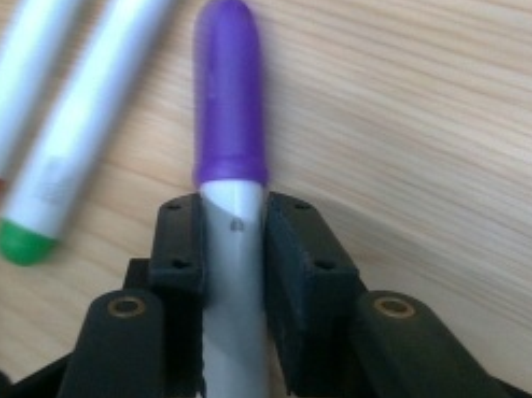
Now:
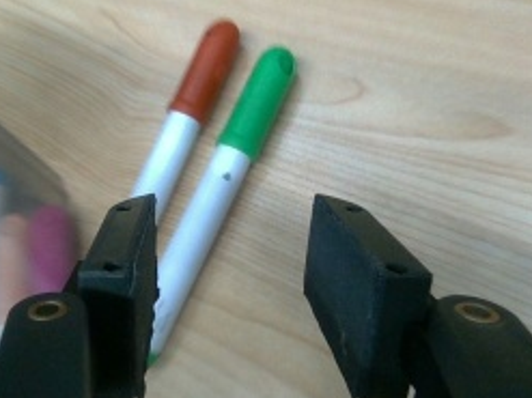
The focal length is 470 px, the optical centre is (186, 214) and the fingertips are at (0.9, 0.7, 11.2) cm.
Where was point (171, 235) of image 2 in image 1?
[69, 78]
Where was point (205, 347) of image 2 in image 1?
[122, 230]
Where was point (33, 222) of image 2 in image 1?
out of view
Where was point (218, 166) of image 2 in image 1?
out of view
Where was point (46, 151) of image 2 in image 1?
out of view
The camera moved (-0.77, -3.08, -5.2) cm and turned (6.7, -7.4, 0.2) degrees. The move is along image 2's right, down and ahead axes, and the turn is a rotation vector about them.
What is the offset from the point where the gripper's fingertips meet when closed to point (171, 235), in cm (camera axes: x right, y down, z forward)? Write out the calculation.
Match in image 1: (69, 78)
Lens distortion: small
Corrected for the turn = (69, 78) rotated by (-6.7, 7.4, -0.2) degrees = (134, 139)
Parallax in y = 139 − 235 = -96 px
Pixels from centre = 139 − 214 = -75 px
Depth = (focal length × move down − pixels from centre × move ahead) ÷ parallax = (470 × (-3.08) − (-75) × (-5.2)) ÷ (-96) = (-1447.6 − 390) ÷ (-96) = -1837.6 ÷ (-96) = 19.1 cm
Right of the camera = (x − centre x) × depth ÷ focal length = (171 − 186) × 19.1 ÷ 470 = -0.6 cm
Down from the camera = (y − centre y) × depth ÷ focal length = (235 − 214) × 19.1 ÷ 470 = 0.9 cm
Offset = (right, down, depth) − fingertips = (-0.6, 0.9, 19.1) − (0.9, 0.7, 11.2) = (-1.5, 0.2, 7.9) cm
Is that point where the fingertips would close? no
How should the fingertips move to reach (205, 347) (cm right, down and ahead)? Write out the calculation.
Match in image 1: (122, 230)
Lens distortion: small
Corrected for the turn = (122, 230) rotated by (-6.7, 7.4, -0.2) degrees = (183, 285)
Parallax in y = 285 − 347 = -62 px
Pixels from centre = 285 − 214 = 71 px
Depth = (focal length × move down − pixels from centre × move ahead) ÷ parallax = (470 × (-3.08) − 71 × (-5.2)) ÷ (-62) = (-1447.6 − (-369.2)) ÷ (-62) = -1078.4 ÷ (-62) = 17.4 cm
Right of the camera = (x − centre x) × depth ÷ focal length = (205 − 186) × 17.4 ÷ 470 = 0.7 cm
Down from the camera = (y − centre y) × depth ÷ focal length = (347 − 214) × 17.4 ÷ 470 = 4.9 cm
Offset = (right, down, depth) − fingertips = (0.7, 4.9, 17.4) − (0.9, 0.7, 11.2) = (-0.2, 4.2, 6.2) cm
Is that point where the fingertips would close? no
